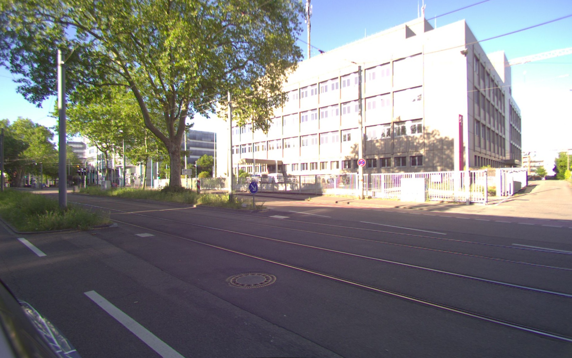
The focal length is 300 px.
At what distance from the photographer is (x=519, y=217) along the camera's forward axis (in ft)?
40.1

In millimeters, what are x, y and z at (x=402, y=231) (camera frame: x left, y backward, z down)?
(-3579, -8764, 1533)

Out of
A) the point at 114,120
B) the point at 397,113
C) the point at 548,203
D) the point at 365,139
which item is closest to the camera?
the point at 548,203

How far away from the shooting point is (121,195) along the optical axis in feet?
90.8

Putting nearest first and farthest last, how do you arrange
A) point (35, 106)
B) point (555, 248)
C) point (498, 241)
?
1. point (555, 248)
2. point (498, 241)
3. point (35, 106)

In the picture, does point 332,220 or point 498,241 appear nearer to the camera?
point 498,241

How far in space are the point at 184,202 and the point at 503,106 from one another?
73541 millimetres

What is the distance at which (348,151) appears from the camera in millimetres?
51243

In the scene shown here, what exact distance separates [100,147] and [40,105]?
2132 centimetres

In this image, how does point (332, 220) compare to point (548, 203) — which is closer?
point (332, 220)

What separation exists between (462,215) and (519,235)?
17.3 feet

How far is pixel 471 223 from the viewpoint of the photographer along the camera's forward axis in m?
10.3

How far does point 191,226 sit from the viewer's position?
1027 centimetres

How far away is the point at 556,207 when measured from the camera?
50.4 ft

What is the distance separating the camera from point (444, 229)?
8930mm

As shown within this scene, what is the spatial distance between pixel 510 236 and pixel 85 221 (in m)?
12.4

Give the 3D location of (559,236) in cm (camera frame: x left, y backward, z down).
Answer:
(-735, -788, 150)

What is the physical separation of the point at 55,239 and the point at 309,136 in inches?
2024

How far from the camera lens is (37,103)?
19467 millimetres

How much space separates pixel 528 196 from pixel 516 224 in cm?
1588

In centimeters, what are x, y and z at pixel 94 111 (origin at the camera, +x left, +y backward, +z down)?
(2238, -3565, -774)

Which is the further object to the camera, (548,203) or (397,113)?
(397,113)

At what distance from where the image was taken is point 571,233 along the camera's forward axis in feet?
27.7
